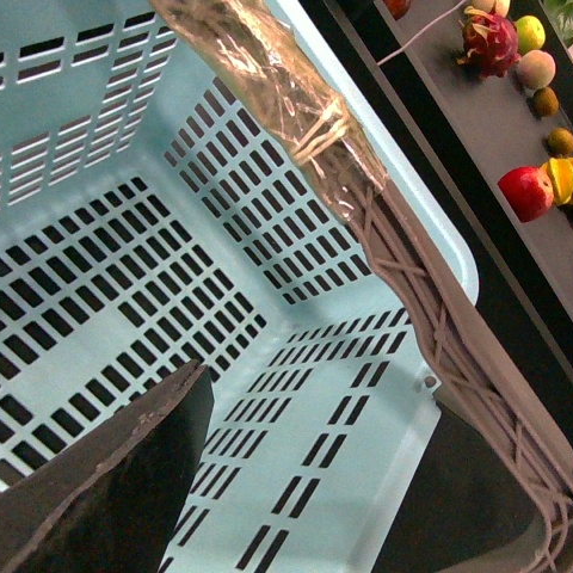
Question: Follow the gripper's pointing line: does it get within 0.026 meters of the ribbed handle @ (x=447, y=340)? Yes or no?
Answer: yes

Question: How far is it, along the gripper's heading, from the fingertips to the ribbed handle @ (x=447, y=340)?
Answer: about 0.7 inches

